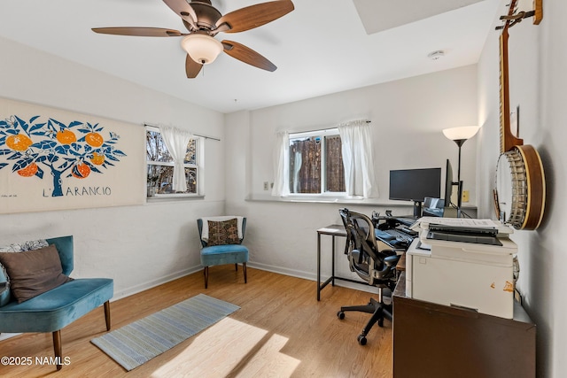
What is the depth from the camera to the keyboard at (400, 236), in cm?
211.6
